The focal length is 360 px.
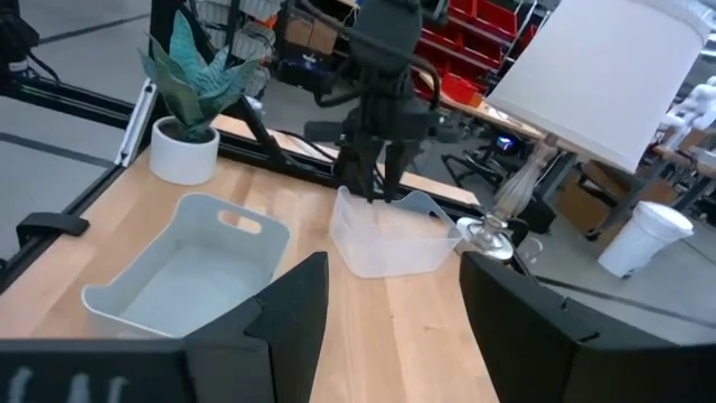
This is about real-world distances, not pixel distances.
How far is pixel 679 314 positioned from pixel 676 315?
70mm

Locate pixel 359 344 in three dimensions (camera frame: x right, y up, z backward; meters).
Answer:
(-0.002, -0.172, -0.443)

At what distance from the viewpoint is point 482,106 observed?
2.540 m

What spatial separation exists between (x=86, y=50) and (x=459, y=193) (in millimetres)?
3068

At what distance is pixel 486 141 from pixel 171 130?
3626mm

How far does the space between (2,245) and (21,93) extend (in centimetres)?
33.7

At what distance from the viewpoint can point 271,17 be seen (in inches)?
97.19

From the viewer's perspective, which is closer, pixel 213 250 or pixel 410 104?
pixel 410 104

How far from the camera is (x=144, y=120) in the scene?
1.875ft

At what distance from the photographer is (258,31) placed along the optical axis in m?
2.570

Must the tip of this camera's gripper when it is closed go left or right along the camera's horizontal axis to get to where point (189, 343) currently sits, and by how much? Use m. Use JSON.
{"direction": "left", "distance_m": 0.028}

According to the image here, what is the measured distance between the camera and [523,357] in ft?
0.240

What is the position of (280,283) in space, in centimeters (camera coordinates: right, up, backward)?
(-1.8, -1.8, -8.1)

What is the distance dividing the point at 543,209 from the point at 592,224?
2.743 ft

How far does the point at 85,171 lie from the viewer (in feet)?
5.342

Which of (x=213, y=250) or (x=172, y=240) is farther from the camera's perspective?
(x=213, y=250)

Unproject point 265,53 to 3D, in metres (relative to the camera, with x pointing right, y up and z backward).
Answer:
(-0.702, 1.102, -2.666)

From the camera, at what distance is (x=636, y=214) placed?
105.92 inches

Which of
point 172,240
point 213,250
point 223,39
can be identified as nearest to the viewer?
point 172,240

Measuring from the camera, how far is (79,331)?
0.338 m

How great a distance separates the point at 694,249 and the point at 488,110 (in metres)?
3.404

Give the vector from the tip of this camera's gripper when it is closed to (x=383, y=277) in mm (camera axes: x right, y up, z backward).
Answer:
(23, -95, -452)

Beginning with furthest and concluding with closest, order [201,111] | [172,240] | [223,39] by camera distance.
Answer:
[223,39], [201,111], [172,240]

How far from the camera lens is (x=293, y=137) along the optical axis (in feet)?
2.748

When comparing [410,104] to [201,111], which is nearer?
[410,104]

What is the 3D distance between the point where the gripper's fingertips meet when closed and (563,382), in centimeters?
5.5

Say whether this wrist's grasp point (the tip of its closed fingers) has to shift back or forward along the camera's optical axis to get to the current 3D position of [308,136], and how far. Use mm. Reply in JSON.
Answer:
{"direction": "forward", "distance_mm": 287}
